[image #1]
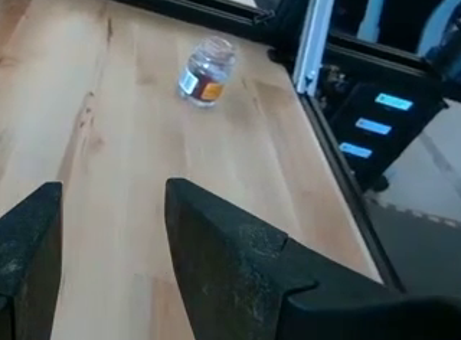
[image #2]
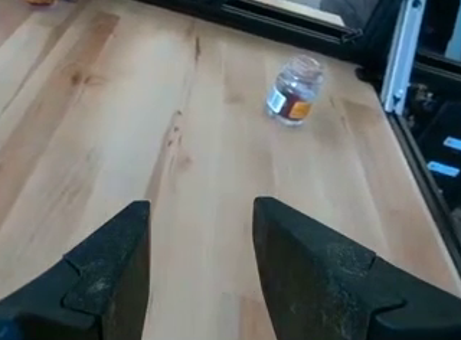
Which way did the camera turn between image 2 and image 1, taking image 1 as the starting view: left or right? Left.
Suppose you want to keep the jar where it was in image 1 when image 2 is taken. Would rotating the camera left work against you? Yes.
